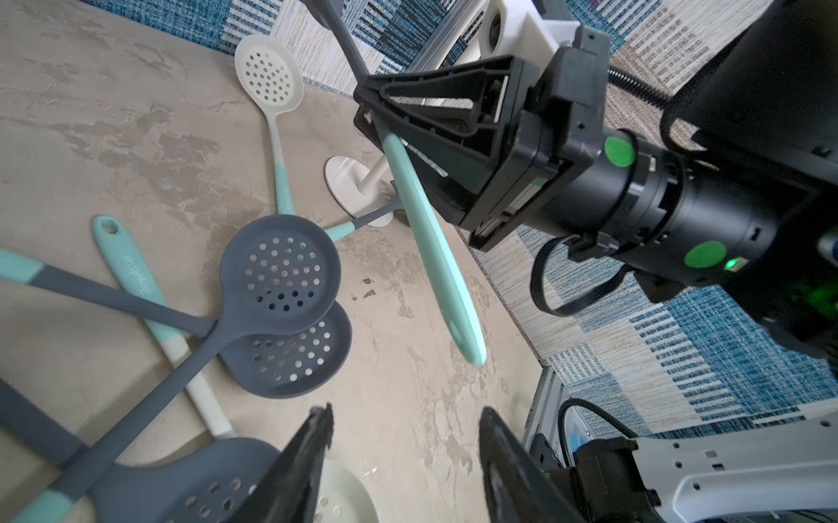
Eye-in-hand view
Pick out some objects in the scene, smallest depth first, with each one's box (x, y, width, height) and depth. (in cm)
1. white slotted spoon: [234, 34, 69, 180]; 44.4 cm
2. blue patterned rug: [88, 0, 750, 438]; 52.8 cm

